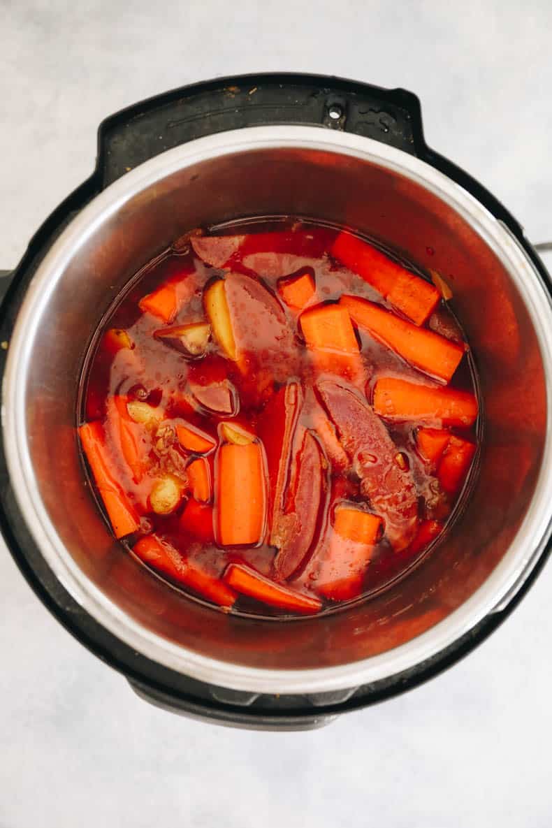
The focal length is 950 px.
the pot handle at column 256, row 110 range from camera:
17.0 in
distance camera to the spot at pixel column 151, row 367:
18.6 in
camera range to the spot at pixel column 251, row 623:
18.4 in
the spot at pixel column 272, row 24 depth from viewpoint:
21.5 in
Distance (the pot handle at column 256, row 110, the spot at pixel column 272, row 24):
5.6 in
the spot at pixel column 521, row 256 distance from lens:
16.6 in
